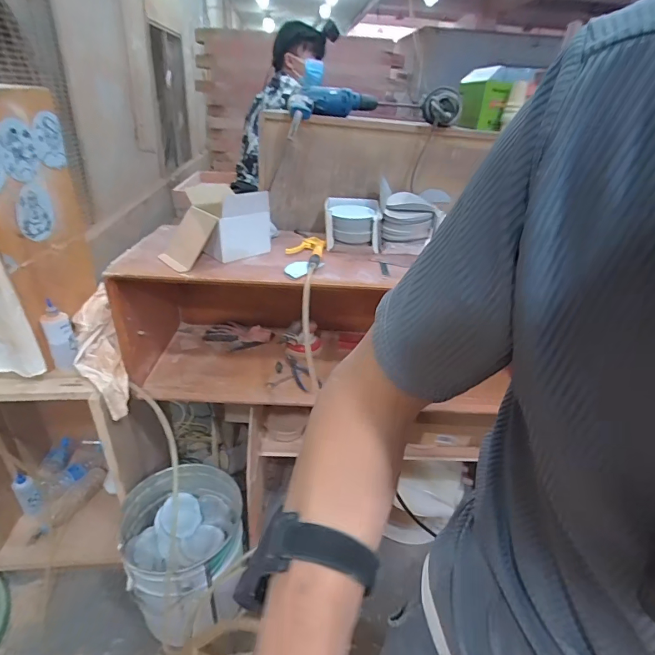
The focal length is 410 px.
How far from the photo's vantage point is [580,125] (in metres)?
0.17

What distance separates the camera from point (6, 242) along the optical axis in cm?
80.8

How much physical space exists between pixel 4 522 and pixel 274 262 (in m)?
1.10

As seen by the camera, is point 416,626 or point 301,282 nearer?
point 416,626

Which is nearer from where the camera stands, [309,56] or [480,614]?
[480,614]

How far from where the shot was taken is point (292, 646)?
0.726 feet

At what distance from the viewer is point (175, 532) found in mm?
1104

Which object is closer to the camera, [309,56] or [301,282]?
[301,282]

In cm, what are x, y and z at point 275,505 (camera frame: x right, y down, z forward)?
(-18.5, 62.7, 144.3)

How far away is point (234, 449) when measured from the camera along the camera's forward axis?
1.63 m

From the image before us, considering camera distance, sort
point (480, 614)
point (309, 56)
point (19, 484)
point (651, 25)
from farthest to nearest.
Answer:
point (309, 56)
point (19, 484)
point (480, 614)
point (651, 25)

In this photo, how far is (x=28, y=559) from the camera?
1.16 m

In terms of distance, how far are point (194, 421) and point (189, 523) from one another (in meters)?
0.67

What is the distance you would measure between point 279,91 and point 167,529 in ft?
5.34

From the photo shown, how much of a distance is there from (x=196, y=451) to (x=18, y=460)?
58.6cm

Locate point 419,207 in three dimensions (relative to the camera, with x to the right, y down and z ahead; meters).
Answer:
(0.227, -0.296, 1.013)

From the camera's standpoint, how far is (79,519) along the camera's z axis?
1.26m

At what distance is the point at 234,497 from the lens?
116.7cm

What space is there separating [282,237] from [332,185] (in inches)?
7.96

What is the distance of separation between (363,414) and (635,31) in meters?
0.24

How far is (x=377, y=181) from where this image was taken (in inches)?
44.27

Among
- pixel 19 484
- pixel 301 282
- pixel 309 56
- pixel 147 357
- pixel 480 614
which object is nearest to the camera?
pixel 480 614

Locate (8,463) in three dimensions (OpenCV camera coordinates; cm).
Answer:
(-90.2, 38.3, 115.5)
